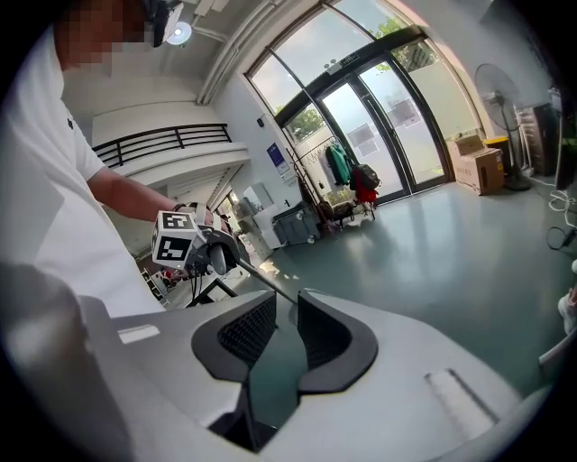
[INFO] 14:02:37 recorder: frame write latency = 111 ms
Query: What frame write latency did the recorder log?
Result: The recorder logged a frame write latency of 111 ms.
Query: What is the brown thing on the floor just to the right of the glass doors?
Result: A cardboard box
Query: Ranking the clothes rack near column 344, row 177 and the blue wall sign near column 273, row 154 by distance from the camera, which comes out farther?
Result: The more distant is the blue wall sign.
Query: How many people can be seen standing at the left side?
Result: Just one
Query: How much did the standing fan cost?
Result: Can't tell from the photo
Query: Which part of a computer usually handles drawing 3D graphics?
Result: The graphics card (GPU)
